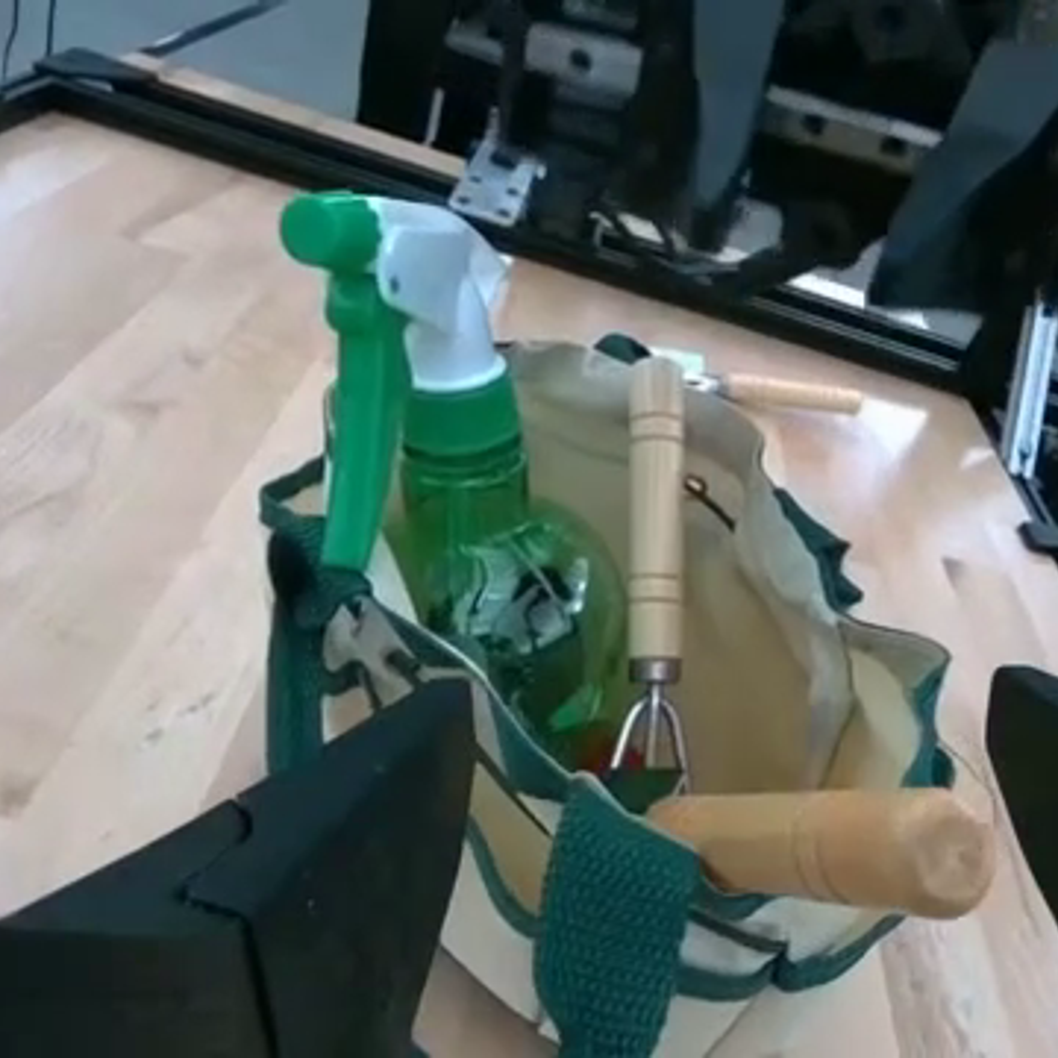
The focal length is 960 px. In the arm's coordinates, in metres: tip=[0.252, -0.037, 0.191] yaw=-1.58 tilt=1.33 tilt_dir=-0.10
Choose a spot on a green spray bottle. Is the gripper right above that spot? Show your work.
Green spray bottle: at (424, 442)
Going straight down, the gripper lands at: (565, 994)
Offset right in the picture ≈ -0.047 m
Offset up in the picture ≈ 0.112 m
Picture right, in the arm's axes = (cos(yaw), sin(yaw)) = (cos(-1.58), sin(-1.58)) = (-0.009, -1.000)
Picture up, in the arm's axes = (-sin(yaw), cos(yaw)) = (1.000, -0.009)
Move = offset right × picture right + offset up × picture up = -0.047 × (-0.009, -1.000) + 0.112 × (1.000, -0.009) = (0.112, 0.046) m
Goal = tip + move = (0.252, -0.037) + (0.112, 0.046) = (0.364, 0.009) m
Length of the move = √(0.112² + 0.046²) = 0.121 m
Lined up (within 0.02 m)? 0.121 ≥ 0.02, so no
